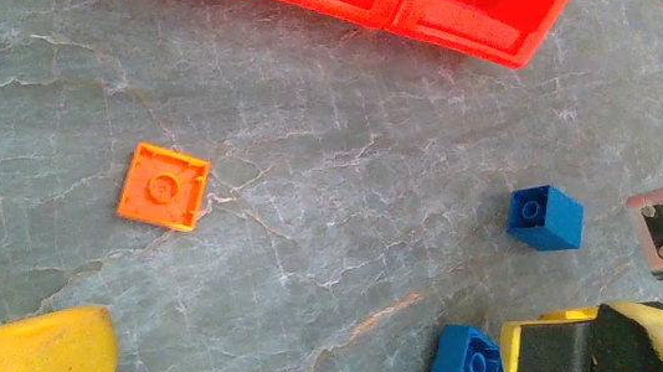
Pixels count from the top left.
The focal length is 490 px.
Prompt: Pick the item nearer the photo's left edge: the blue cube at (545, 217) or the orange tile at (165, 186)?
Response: The orange tile

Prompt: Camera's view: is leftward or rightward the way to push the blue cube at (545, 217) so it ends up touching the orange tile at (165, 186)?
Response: Leftward

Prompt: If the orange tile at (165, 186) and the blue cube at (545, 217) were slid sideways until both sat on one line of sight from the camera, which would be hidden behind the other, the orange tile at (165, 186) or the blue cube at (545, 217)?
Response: The blue cube

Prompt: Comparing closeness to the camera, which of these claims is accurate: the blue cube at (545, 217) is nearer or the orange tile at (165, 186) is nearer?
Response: The orange tile is nearer

